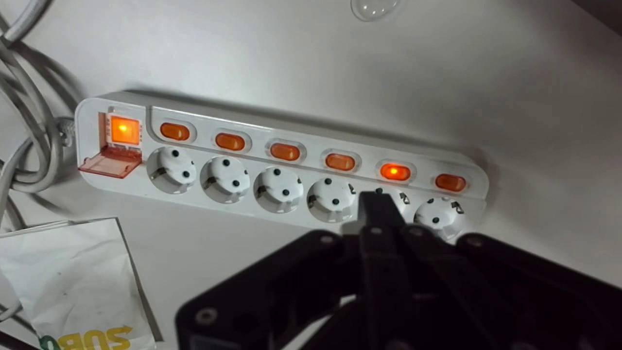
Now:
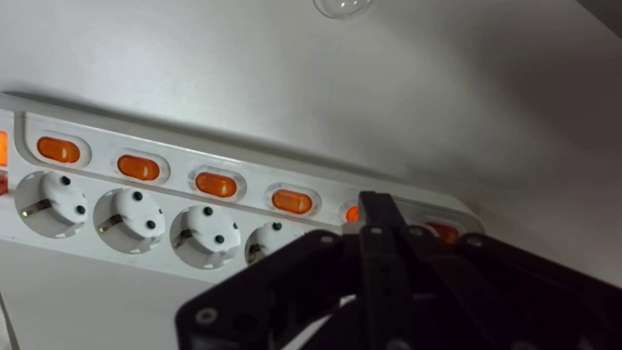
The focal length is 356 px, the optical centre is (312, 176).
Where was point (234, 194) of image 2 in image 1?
[298, 158]
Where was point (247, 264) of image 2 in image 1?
[308, 209]
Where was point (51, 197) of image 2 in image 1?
[165, 165]
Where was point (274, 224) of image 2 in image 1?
[326, 180]
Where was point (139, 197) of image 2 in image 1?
[227, 163]
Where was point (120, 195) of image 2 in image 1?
[214, 162]
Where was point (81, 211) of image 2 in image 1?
[186, 175]
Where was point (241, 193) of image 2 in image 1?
[303, 157]
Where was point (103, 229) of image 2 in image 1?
[205, 187]
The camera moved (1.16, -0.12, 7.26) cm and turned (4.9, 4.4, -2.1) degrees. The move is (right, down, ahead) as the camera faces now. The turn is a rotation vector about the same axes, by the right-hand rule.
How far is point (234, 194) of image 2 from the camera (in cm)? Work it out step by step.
In image 1: (298, 158)
Lens distortion: small
With the camera's turn undone = (298, 158) rotated by (-4.9, -4.4, 2.1) degrees = (271, 187)
Parallax in x = 271 − 234 = 37 px
Pixels from centre = 271 − 312 = -41 px
Depth = (focal length × move right − pixels from centre × move ahead) / parallax = (356 × 1.16 − (-41) × 7.26) / 37 = (412.96 − (-297.66)) / 37 = 710.62 / 37 = 19.2 cm
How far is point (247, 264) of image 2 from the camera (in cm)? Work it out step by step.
In image 1: (308, 209)
Lens distortion: small
With the camera's turn undone = (308, 209) rotated by (-4.9, -4.4, 2.1) degrees = (279, 240)
Parallax in x = 279 − 247 = 32 px
Pixels from centre = 279 − 312 = -33 px
Depth = (focal length × move right − pixels from centre × move ahead) / parallax = (356 × 1.16 − (-33) × 7.26) / 32 = (412.96 − (-239.58)) / 32 = 652.54 / 32 = 20.4 cm
